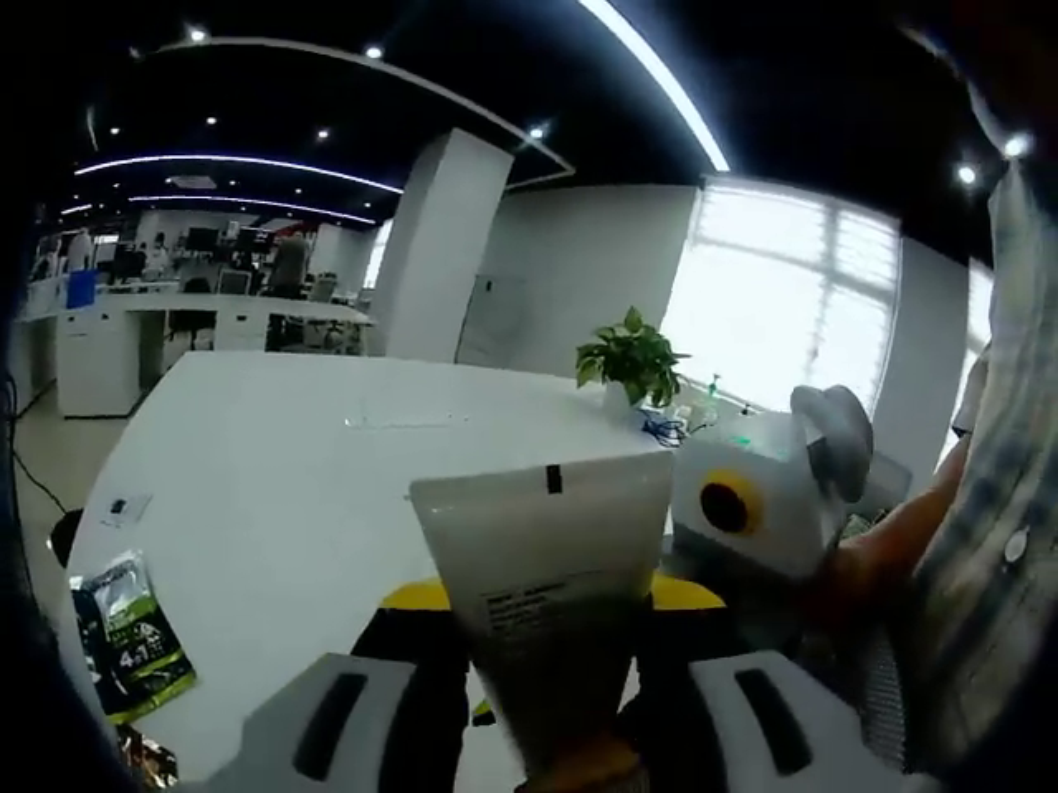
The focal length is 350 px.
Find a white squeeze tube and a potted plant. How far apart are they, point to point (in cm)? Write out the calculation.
White squeeze tube: pixel (546, 552), depth: about 6.9 cm
Potted plant: pixel (633, 359), depth: about 109.5 cm
Gap in the image plane: about 35.9 cm
Depth gap = 109.5 - 6.9 = 102.6 cm
Total distance = sqrt(gap in the image plane^2 + depth gap^2) = sqrt(35.9^2 + 102.6^2) = 108.7 cm
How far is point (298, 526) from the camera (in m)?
0.28
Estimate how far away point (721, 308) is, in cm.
227.2
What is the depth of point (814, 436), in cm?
10.2
